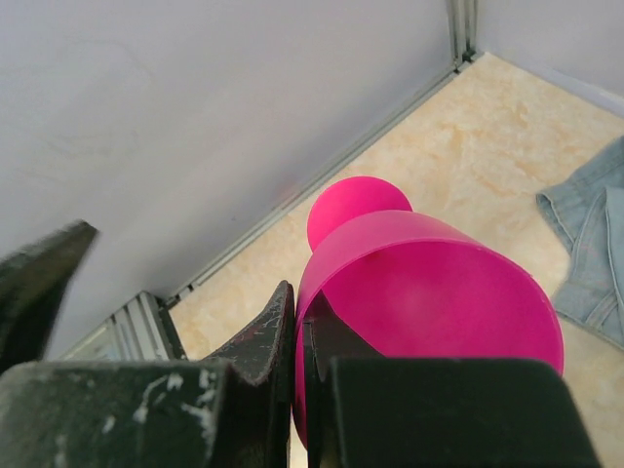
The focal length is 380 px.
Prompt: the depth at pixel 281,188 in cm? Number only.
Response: 69.9

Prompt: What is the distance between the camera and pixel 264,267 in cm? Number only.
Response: 62.1

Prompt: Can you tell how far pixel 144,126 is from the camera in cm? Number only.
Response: 49.5

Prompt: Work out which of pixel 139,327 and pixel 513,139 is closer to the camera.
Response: pixel 513,139

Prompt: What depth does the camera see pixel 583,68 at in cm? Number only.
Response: 52.9

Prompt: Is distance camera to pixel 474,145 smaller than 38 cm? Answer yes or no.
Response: no

